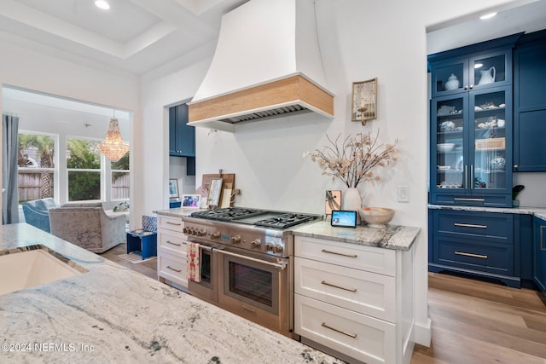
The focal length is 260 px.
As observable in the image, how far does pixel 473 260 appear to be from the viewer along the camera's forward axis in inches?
123

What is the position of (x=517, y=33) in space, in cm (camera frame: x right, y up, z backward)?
(272, 165, -292)

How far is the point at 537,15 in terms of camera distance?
2658 millimetres

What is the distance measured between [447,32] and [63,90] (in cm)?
477

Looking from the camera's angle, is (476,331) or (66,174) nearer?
(476,331)

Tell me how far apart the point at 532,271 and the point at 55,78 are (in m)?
6.13

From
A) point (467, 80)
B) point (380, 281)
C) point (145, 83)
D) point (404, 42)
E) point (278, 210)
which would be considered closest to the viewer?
point (380, 281)

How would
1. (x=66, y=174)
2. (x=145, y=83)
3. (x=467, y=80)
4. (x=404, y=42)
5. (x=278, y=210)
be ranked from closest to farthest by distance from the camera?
(x=404, y=42) < (x=278, y=210) < (x=467, y=80) < (x=145, y=83) < (x=66, y=174)

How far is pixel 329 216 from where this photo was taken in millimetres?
2227

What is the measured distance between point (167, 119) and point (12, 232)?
8.68ft

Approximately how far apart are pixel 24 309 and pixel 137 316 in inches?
12.9

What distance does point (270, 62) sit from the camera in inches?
80.3

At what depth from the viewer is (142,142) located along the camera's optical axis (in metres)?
4.25

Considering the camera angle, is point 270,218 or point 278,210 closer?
point 270,218

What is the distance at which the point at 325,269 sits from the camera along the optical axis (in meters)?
1.71

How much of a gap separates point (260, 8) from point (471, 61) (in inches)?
107

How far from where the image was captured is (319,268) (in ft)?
5.69

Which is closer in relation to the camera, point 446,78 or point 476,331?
point 476,331

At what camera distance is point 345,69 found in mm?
2258

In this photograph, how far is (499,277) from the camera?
2982 mm

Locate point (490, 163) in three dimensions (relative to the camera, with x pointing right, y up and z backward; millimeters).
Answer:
(2639, 228, -3184)

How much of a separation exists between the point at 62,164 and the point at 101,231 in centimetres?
283

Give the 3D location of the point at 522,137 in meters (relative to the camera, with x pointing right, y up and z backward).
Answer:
(2.87, 0.51, -3.02)
